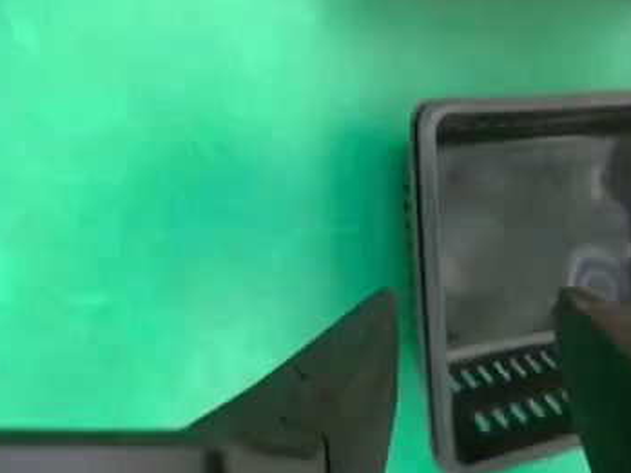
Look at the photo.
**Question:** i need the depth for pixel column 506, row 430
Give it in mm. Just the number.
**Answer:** 179

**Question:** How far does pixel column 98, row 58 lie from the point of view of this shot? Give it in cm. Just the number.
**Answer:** 18.7

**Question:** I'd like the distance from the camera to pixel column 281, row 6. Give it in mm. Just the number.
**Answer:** 194

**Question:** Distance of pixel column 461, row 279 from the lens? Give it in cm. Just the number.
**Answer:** 21.5

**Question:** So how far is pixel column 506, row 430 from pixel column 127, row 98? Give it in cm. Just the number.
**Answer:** 15.6

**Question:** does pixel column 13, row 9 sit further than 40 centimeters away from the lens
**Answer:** No.

